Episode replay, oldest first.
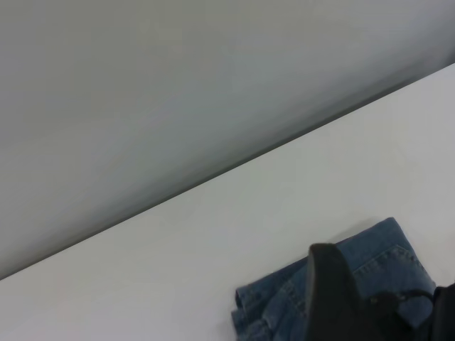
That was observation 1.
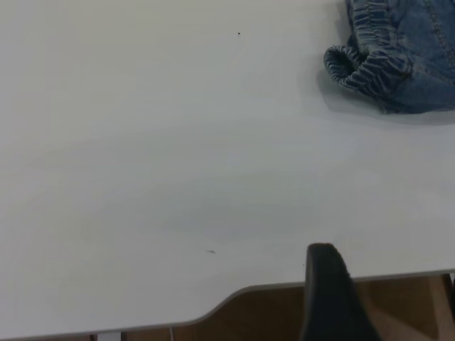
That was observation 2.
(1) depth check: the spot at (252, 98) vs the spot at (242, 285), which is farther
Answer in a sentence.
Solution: Looking at the spot at (252, 98) and the spot at (242, 285), the one further back is the spot at (252, 98).
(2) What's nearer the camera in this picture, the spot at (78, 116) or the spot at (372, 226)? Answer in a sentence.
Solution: Looking at the spot at (78, 116) and the spot at (372, 226), the camera sits closer to the spot at (372, 226).
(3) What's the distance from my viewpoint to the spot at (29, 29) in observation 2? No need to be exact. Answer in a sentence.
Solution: Seen from the camera, the spot at (29, 29) in observation 2 lies at a depth of 561 mm.
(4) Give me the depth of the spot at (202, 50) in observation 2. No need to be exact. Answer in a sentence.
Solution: Looking through the camera, the spot at (202, 50) in observation 2 is about 526 mm away.
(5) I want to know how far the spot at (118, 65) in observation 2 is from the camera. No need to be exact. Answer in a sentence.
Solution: The estimated depth of the spot at (118, 65) in observation 2 from the camera is 523 mm.
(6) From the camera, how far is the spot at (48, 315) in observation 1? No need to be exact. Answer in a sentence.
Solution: The distance from the camera to the spot at (48, 315) in observation 1 is 470 mm.
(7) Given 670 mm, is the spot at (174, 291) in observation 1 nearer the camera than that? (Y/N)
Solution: Y
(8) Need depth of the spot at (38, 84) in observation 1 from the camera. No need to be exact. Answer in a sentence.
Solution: The spot at (38, 84) in observation 1 lies at roughly 368 mm from the camera.
